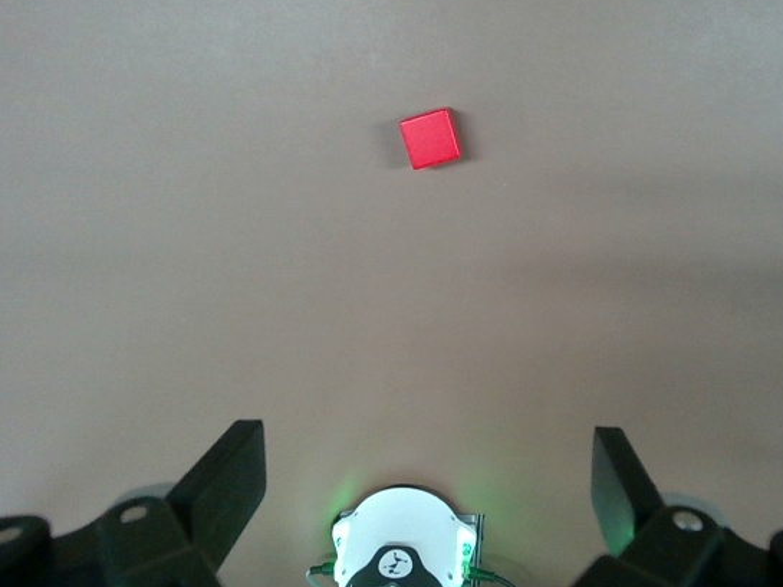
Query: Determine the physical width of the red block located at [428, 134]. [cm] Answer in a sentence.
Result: Width-wise, the red block located at [428, 134] comes in at 5.0 cm.
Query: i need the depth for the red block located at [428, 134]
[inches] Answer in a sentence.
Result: In this image, the depth of the red block located at [428, 134] is roughly 21.5 in.
